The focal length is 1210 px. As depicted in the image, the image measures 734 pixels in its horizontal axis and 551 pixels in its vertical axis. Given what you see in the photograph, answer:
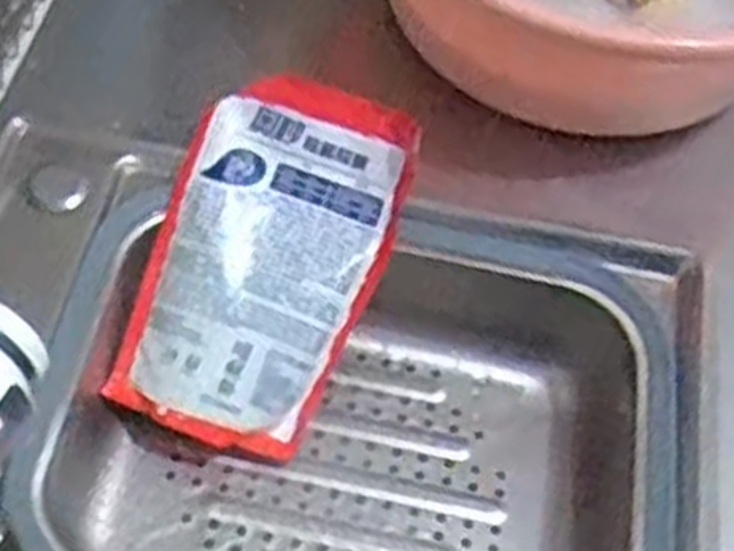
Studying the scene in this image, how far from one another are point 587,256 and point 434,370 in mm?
119

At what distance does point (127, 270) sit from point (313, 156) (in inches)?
5.20

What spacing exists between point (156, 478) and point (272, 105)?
23.5cm

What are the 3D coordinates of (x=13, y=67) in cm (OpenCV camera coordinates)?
(-17.5, -10.3, 58.6)

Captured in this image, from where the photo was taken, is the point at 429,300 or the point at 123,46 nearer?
the point at 429,300

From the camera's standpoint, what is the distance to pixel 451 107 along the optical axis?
788mm

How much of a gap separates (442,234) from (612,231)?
0.10 m

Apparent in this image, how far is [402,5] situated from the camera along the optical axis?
776 millimetres

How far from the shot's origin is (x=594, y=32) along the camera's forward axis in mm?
662

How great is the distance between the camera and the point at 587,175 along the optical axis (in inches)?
30.58

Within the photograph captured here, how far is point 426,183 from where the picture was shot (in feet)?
2.47

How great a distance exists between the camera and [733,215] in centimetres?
77.4

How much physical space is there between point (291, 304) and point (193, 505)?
5.16 inches

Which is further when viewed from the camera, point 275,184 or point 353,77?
point 353,77

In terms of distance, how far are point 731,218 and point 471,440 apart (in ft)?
0.70

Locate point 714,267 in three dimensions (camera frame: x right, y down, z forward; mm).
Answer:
(209, -5, 754)

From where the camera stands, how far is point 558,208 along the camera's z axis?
0.76m

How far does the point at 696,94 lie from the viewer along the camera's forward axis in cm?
73.1

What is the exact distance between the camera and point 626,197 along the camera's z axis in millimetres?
771

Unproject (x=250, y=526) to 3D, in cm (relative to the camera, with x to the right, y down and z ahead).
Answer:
(-6.8, 14.6, 70.2)

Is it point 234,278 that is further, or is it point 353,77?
point 353,77
